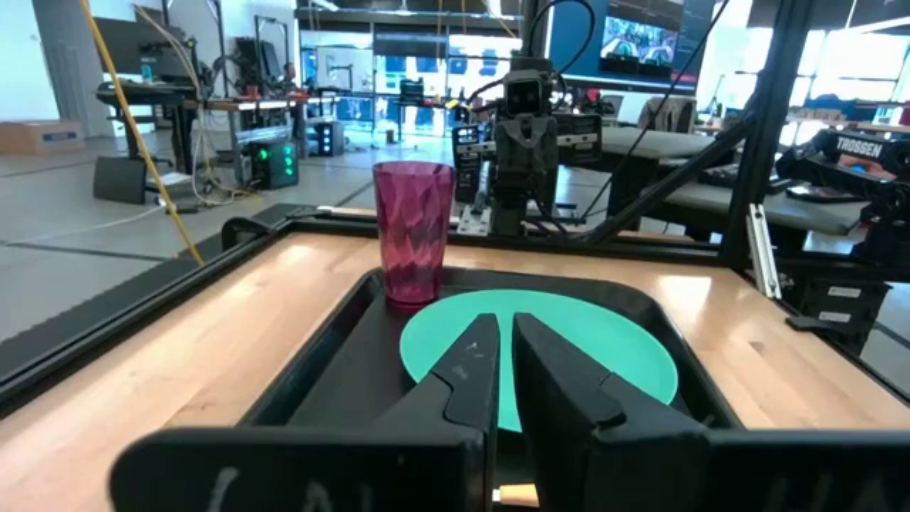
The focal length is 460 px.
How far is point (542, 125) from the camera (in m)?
0.541
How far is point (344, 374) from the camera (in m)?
0.395
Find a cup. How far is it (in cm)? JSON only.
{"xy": [415, 184], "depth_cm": 46.7}
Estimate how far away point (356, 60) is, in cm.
513.0
